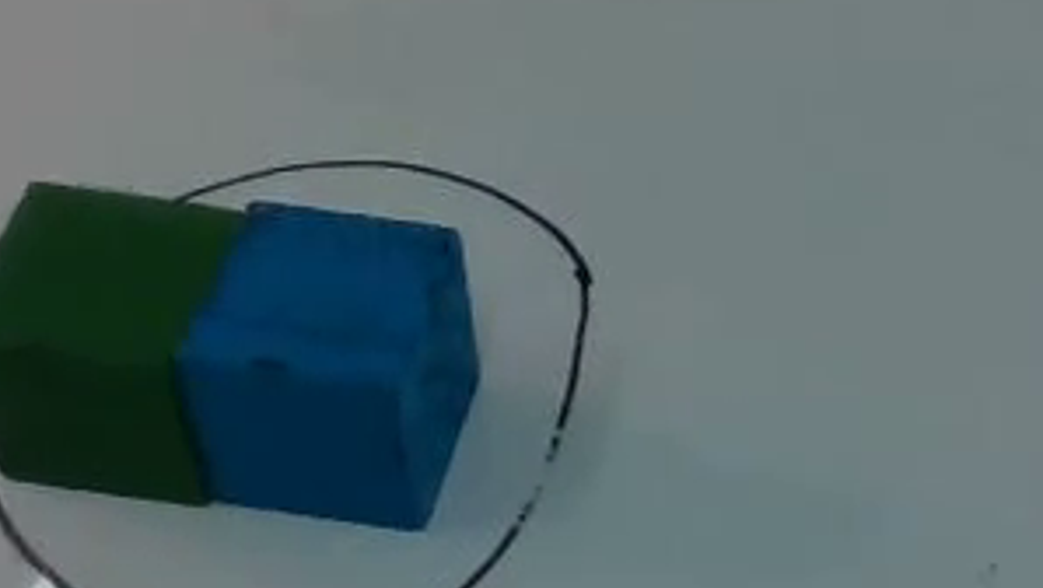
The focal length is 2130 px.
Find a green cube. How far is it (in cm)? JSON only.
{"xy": [68, 327], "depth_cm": 46.0}
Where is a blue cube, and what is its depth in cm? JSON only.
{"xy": [323, 365], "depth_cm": 45.2}
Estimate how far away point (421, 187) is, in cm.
56.6
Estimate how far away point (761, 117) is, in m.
0.585
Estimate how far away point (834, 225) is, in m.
0.557
